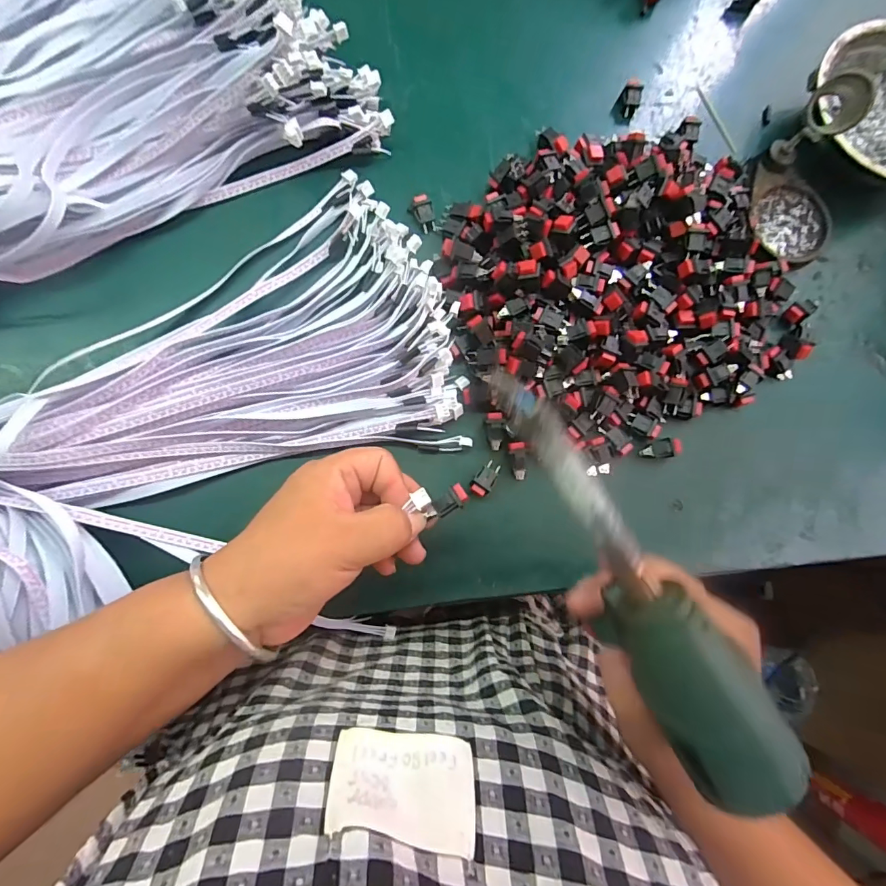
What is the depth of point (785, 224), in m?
0.35
